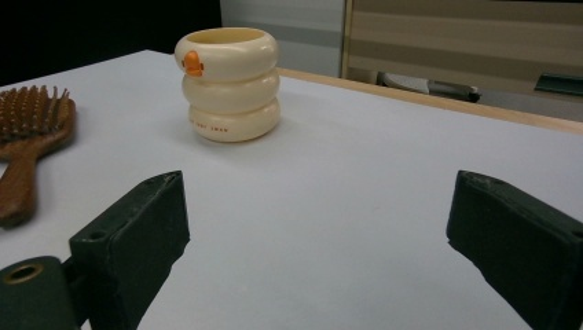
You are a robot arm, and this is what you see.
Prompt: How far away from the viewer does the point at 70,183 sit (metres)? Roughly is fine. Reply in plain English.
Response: That's 0.26 meters.

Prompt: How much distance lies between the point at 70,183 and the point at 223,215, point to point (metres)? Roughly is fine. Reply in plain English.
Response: roughly 0.15 meters

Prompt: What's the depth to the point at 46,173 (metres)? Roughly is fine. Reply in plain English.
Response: That's 0.27 meters.

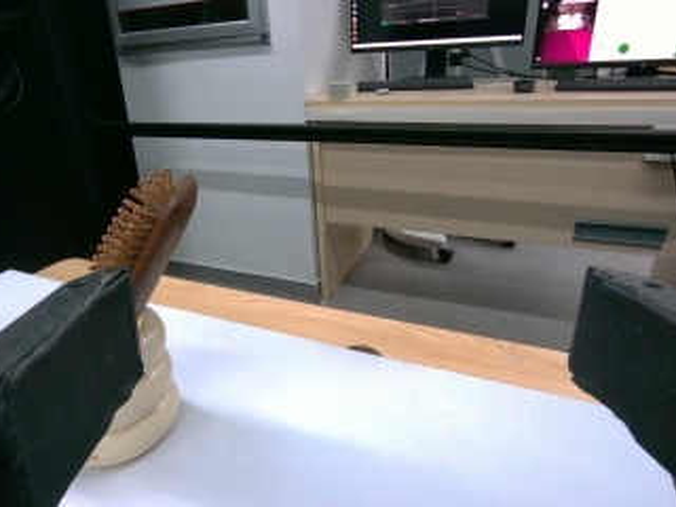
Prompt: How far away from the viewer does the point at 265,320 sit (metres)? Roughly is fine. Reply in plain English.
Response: That's 0.55 meters.

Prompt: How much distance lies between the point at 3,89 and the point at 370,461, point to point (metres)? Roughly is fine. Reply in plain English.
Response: roughly 1.59 meters

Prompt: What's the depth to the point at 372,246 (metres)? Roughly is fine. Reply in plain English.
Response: That's 2.19 meters.

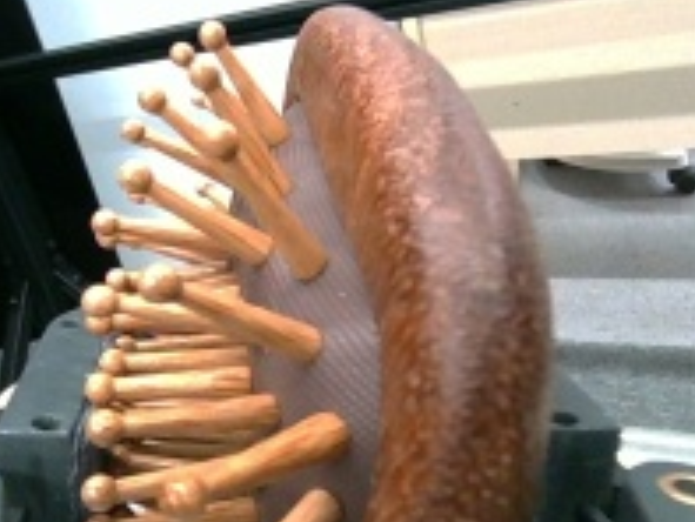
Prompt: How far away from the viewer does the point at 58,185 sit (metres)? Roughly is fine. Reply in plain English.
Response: That's 1.40 meters.

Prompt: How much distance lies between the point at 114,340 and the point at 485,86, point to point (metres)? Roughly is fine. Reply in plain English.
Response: roughly 1.30 meters

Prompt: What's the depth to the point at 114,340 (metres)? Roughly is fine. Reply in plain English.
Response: That's 0.10 meters.

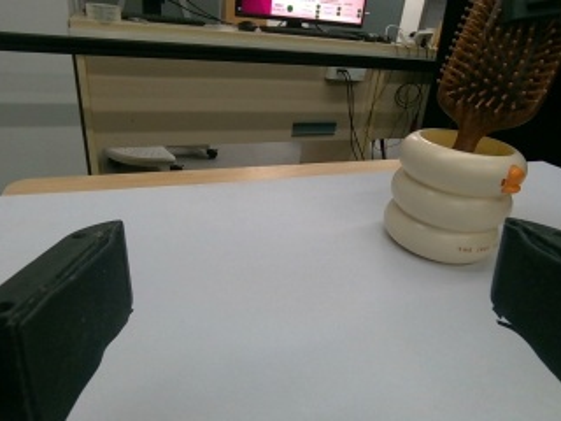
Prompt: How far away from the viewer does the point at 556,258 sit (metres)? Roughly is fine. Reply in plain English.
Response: That's 0.07 meters.

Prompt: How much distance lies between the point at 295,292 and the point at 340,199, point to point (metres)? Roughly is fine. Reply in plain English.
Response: roughly 0.18 meters

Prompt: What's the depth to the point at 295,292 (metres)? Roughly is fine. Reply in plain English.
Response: That's 0.28 meters.

